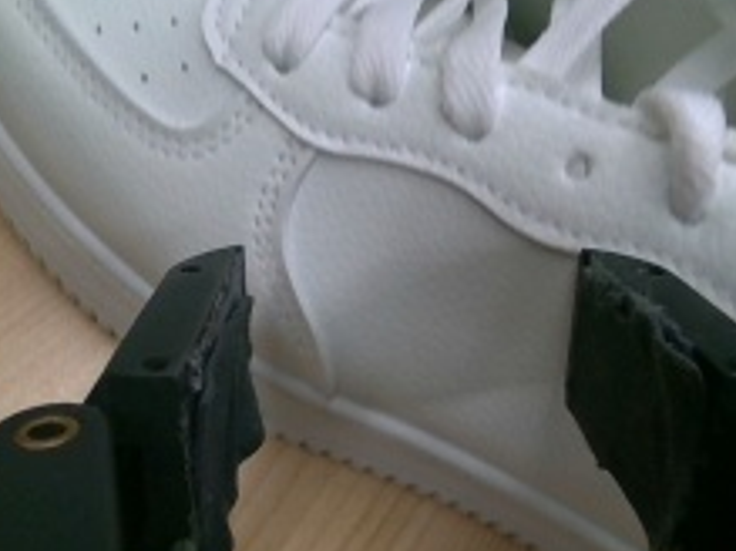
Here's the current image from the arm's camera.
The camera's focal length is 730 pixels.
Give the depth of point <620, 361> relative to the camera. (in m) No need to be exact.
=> roughly 0.08m
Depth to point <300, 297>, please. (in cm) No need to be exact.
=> roughly 12cm
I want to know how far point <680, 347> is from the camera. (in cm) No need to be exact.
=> roughly 8cm
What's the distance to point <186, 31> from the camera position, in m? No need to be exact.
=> roughly 0.13m
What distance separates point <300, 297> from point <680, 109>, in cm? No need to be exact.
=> roughly 6cm
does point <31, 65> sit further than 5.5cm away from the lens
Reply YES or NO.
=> YES
